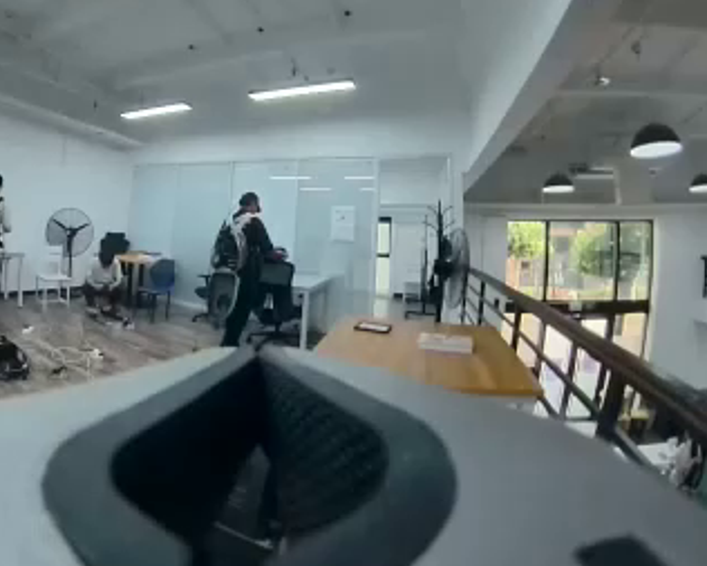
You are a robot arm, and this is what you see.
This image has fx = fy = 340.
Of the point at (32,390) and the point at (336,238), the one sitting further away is the point at (336,238).
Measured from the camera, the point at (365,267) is 4.26 metres away.
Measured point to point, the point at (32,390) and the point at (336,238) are 3.48 metres apart.
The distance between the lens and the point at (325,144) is 4.18 metres.
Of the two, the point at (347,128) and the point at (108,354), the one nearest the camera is the point at (108,354).
